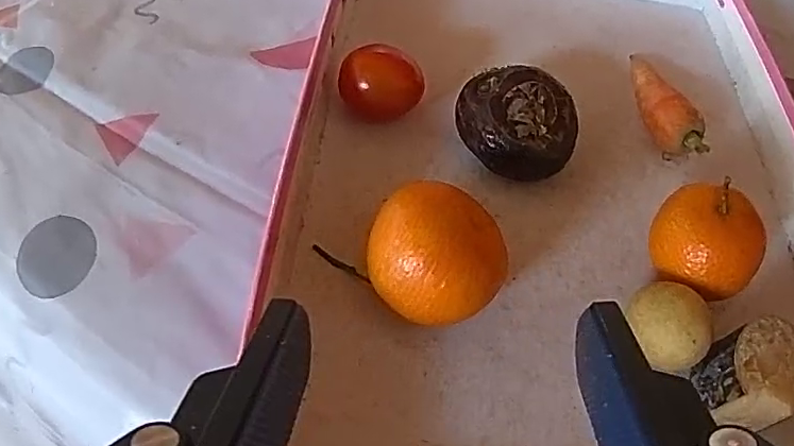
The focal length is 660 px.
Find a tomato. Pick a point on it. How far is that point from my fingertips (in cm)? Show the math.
Where the fingertips would meet: pixel (440, 314), depth ≈ 13.1 cm
Tomato: pixel (379, 81), depth ≈ 23.1 cm
Ahead = object depth − fingertip depth = 23.1 − 13.1 = 10.0 cm
Right of the fingertips ≈ -2.2 cm
Down from the fingertips ≈ -5.7 cm
Straight-line distance = √(ahead² + right² + down²) = √(10.0² + (-2.2)² + (-5.7)²) = 11.7 cm
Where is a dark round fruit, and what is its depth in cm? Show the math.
Pixel: (516, 123)
Edges: (455, 124), (578, 124)
Apparent size = 578 − 455 = 123 px
True size ≈ 4.3 cm
Distance from the camera = focal length × true size ÷ apparent size = 660 × 4.3 ÷ 123 = 23.1 cm
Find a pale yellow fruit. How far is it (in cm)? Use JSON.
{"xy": [670, 325], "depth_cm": 17.7}
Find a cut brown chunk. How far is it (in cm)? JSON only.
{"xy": [765, 365], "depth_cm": 16.6}
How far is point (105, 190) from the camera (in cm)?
20.9
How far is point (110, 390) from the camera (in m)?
0.17
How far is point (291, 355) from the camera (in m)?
0.10
